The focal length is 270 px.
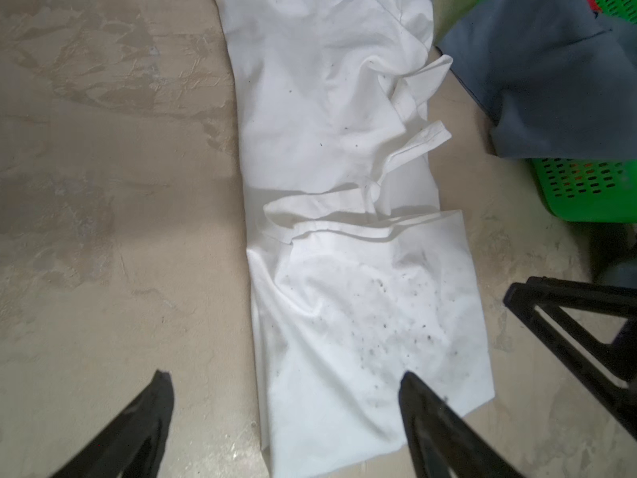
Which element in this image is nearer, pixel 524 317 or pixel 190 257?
pixel 524 317

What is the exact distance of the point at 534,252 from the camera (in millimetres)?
369

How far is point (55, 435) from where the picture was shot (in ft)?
0.537

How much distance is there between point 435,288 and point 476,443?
0.241m

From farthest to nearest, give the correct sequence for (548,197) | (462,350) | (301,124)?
(548,197) > (462,350) > (301,124)

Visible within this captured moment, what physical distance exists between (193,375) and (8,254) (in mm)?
154

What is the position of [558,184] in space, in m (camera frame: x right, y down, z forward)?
(0.286, -0.063, 0.359)

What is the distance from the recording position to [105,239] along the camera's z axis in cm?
18.6

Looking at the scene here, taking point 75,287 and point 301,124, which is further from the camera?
point 301,124

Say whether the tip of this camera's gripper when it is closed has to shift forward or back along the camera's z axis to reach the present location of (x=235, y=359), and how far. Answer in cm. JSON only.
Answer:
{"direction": "forward", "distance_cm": 12.2}

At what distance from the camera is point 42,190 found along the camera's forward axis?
0.173 meters

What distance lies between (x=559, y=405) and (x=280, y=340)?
35.5 centimetres

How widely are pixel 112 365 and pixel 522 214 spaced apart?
1.512ft

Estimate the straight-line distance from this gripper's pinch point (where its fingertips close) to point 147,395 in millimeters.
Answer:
43

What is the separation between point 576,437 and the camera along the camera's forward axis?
0.356m

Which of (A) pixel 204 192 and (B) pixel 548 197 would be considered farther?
(B) pixel 548 197

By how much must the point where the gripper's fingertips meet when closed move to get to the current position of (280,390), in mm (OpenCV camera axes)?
(-17, 59, 109)

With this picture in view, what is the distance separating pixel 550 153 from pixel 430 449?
0.342m

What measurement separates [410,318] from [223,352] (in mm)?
183

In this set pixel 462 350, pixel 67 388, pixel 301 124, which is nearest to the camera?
pixel 67 388

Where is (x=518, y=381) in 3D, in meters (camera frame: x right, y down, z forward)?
(0.220, 0.148, 0.333)

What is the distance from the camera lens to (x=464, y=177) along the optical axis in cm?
34.0

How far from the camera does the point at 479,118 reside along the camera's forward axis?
0.362 metres

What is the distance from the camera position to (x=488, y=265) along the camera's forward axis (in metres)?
0.337

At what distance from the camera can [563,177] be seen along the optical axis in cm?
35.1

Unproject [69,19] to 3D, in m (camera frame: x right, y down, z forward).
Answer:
(-0.205, -0.170, 0.191)

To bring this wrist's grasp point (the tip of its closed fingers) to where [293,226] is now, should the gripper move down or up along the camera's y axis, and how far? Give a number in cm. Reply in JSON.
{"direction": "up", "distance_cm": 5.8}
